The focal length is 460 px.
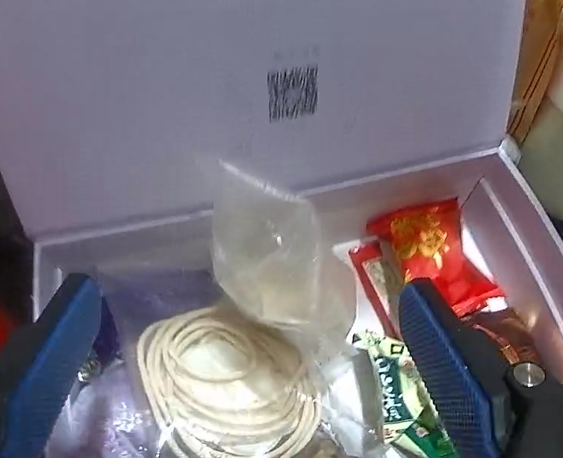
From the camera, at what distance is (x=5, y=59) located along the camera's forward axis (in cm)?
12.1

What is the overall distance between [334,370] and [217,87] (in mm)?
135

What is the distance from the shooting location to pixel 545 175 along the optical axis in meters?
0.234

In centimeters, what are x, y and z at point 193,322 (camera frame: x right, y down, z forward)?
(-3.6, 3.9, 18.5)

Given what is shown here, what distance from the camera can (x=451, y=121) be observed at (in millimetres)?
189

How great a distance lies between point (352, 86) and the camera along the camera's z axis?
16.4 cm

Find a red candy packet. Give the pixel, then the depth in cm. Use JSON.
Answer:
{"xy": [430, 249], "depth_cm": 19.9}

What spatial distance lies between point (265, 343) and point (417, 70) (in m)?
0.123

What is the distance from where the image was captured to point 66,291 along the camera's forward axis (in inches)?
4.17

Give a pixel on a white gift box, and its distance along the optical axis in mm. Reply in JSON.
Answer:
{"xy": [542, 241], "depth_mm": 192}

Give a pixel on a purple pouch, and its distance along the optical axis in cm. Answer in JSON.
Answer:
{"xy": [116, 435], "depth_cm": 15.2}

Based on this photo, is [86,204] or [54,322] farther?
[86,204]

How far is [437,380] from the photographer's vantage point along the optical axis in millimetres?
98

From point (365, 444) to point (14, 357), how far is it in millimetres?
157

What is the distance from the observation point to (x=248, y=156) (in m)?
0.170

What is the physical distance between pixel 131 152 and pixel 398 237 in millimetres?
126

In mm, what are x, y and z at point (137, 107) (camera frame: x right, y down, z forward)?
(-49, -40, 145)

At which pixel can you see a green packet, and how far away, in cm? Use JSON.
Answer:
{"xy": [404, 406], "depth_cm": 18.1}

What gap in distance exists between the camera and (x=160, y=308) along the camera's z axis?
0.190 meters

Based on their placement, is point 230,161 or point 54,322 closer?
point 54,322

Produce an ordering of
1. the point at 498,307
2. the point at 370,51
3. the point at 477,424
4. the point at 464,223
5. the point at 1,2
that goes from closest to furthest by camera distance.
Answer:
the point at 477,424, the point at 1,2, the point at 370,51, the point at 498,307, the point at 464,223
